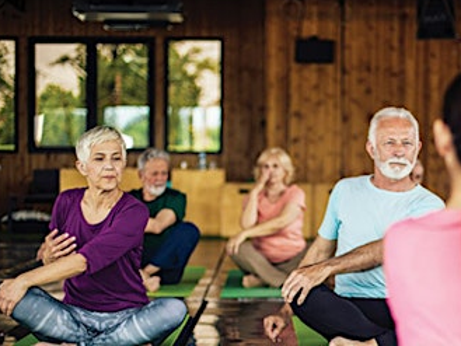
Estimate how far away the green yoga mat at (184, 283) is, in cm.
675.6
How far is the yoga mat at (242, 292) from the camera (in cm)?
654.3
